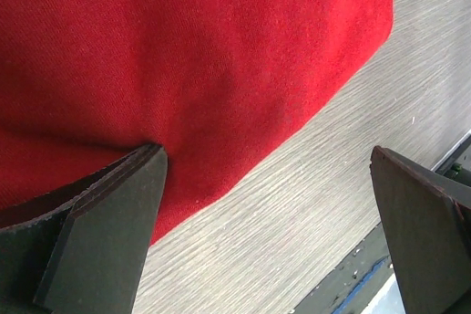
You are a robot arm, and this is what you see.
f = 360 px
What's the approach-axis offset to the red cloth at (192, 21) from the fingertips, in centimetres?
2 cm
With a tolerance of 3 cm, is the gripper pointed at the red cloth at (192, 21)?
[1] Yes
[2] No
2
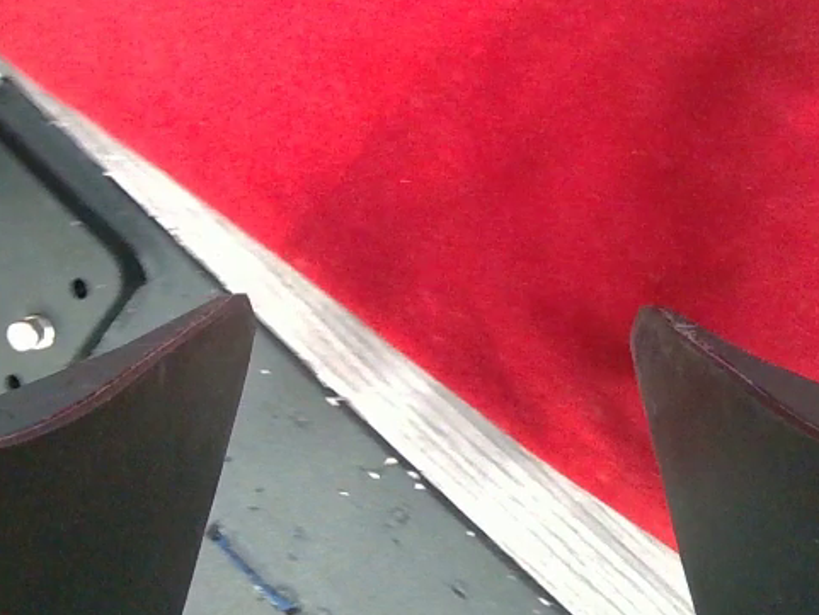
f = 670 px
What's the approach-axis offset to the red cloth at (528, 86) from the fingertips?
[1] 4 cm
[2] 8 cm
1
